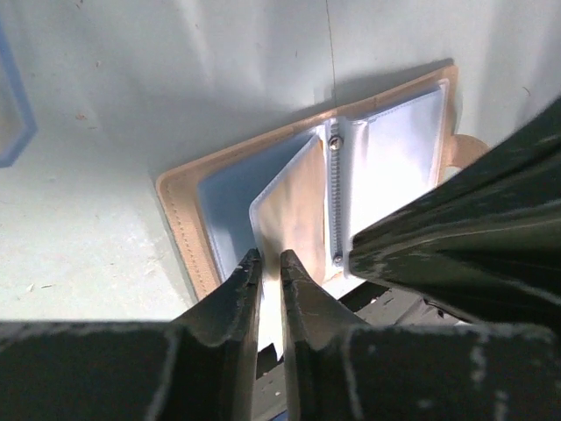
**Less than 0.09 m from the camera: is that where the point at (175, 301) is? (yes/no)**
No

**What depth does the camera see the point at (131, 167) at?**
0.130 m

**distance camera the point at (51, 376)**
0.031 m

**Answer this for the image: the point at (481, 53) closer to the camera than the point at (65, 203)? (yes/no)**
No

**I want to know how far the point at (131, 167) is from the point at (65, 203).**
0.024 m

